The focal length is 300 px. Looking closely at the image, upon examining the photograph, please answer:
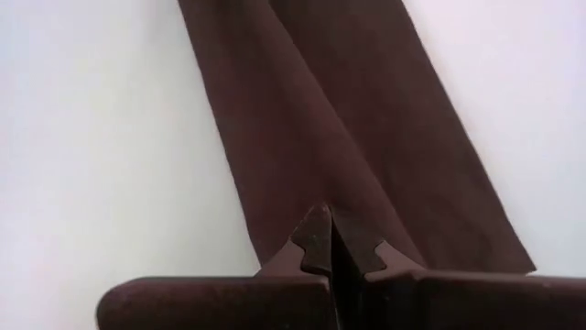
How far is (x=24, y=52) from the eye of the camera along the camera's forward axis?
169 mm

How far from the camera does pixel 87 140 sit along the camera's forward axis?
156 millimetres

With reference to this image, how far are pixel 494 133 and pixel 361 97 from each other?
0.073m

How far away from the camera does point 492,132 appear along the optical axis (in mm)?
157

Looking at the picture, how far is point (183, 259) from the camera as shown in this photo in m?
0.141

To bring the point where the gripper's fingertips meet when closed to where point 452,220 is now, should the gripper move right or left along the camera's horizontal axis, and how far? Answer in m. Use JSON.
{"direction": "right", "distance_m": 0.067}

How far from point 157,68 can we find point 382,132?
0.129 m

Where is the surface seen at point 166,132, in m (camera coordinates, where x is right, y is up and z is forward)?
(-0.067, 0.018, 0.157)

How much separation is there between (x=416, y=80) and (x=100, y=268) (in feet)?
0.609

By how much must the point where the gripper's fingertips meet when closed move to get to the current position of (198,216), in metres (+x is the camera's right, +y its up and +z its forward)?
(-0.057, -0.006, 0.037)

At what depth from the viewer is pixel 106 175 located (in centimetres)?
15.1

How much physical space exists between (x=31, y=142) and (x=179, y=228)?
0.309 ft

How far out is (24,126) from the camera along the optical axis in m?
0.158

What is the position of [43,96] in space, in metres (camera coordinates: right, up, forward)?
(-0.137, 0.038, 0.162)

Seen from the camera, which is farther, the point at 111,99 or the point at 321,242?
the point at 111,99

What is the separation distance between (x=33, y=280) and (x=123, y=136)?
79mm

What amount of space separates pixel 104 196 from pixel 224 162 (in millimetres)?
62

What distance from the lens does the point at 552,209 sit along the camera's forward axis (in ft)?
0.480

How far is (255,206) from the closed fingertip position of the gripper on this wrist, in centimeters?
4.7

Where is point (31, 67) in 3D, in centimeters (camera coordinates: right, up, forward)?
(-14.8, 5.6, 16.7)

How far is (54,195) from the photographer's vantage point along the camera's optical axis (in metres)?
0.149

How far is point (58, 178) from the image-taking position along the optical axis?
0.151m

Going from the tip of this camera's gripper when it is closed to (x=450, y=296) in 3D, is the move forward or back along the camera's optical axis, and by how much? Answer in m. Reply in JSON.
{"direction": "back", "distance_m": 0.074}
